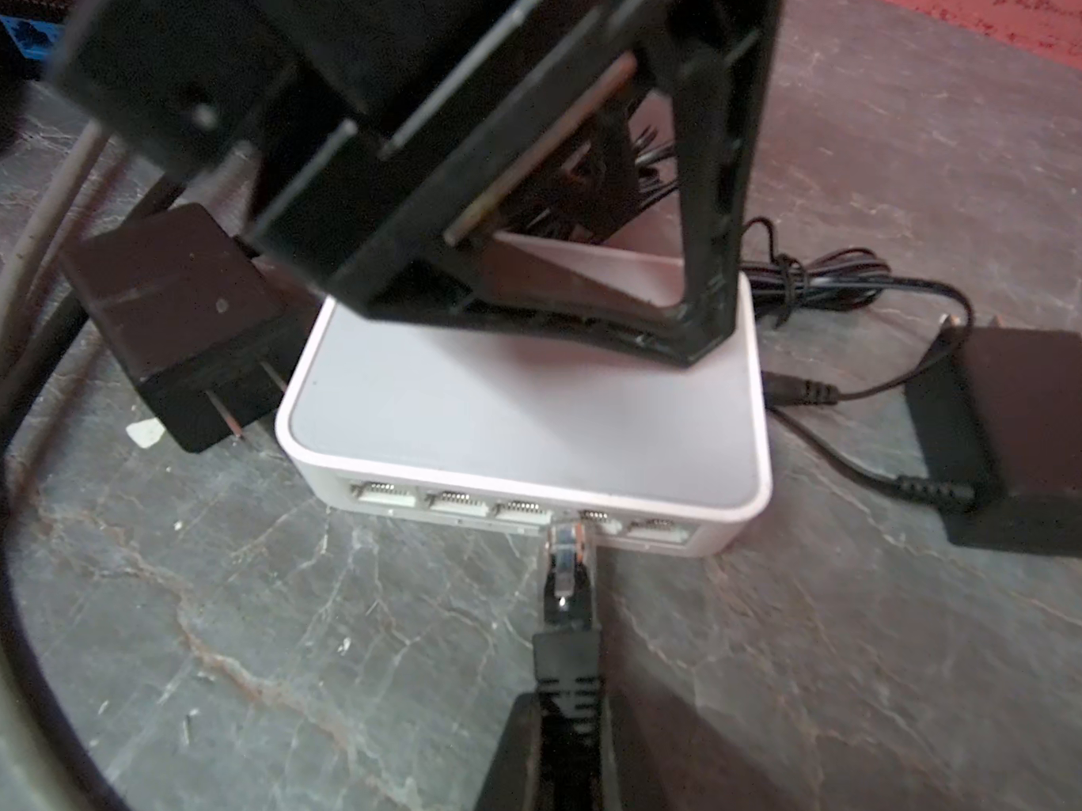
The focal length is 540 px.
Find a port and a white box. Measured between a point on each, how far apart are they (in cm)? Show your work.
Port: at (447, 502), depth: about 11.4 cm
White box: at (437, 426), depth: about 11.1 cm
Gap across the image: about 1.5 cm
Depth gap = 11.4 - 11.1 = 0.3 cm
Total distance = sqrt(gap across the image^2 + depth gap^2) = sqrt(1.5^2 + 0.3^2) = 1.5 cm
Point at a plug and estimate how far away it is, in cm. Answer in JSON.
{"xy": [204, 333], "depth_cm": 11.6}
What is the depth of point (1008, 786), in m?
0.105
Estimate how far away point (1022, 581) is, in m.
0.130
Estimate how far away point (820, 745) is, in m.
0.106
